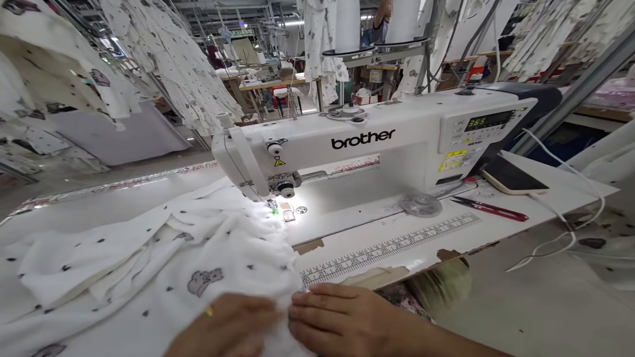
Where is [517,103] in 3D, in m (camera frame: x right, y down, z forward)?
(0.291, -0.144, 0.266)

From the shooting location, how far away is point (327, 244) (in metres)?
0.30

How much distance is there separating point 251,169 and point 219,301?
0.18m

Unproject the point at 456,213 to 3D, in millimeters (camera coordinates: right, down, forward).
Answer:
(247, 81, 335)

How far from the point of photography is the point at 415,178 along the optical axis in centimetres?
36.7

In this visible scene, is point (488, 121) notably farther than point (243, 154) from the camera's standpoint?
Yes

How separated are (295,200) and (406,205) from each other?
0.22 meters

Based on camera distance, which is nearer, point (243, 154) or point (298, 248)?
point (243, 154)

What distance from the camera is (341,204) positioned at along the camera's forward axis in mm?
374

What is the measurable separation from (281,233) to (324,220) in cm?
8.1

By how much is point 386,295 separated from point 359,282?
190 millimetres

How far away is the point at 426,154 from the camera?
0.30m

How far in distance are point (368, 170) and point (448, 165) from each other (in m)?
0.16

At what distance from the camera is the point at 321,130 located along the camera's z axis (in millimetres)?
219

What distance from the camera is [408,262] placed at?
0.27 meters

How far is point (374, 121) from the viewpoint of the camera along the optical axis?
0.23 m

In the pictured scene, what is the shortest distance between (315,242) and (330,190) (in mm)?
152

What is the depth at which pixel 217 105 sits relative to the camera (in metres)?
1.57

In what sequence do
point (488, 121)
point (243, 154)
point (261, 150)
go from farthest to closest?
point (488, 121)
point (261, 150)
point (243, 154)

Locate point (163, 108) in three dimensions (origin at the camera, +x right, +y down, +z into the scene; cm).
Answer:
(-188.7, -113.6, 214.6)

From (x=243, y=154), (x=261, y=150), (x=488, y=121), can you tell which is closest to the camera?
(x=243, y=154)

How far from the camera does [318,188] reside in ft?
1.37
